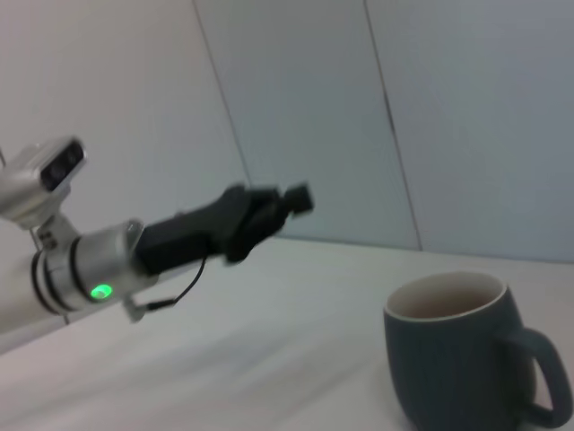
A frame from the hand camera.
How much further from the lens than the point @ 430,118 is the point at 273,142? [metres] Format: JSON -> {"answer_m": 0.277}
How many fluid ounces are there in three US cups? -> Three US cups contain 24 US fluid ounces.
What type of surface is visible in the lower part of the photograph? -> A plain white tabletop
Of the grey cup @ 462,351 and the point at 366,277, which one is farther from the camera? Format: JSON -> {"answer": "point at 366,277"}
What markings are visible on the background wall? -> Thin seam lines between panels
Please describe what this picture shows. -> A white robotic arm with a black end and a glowing green light extends from the left, while a dark grey-green mug stands on the right in front of a pale wall.
